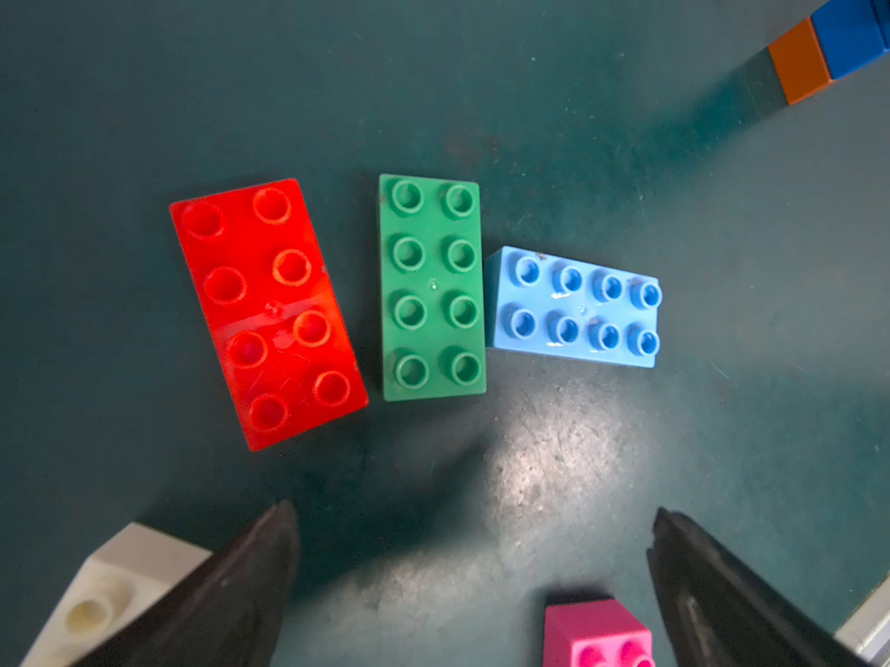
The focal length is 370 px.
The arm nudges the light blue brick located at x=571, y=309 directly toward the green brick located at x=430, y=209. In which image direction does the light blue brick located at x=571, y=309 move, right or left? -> left
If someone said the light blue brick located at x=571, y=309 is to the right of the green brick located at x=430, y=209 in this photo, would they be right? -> yes
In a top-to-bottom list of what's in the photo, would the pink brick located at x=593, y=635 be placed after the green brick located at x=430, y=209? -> yes
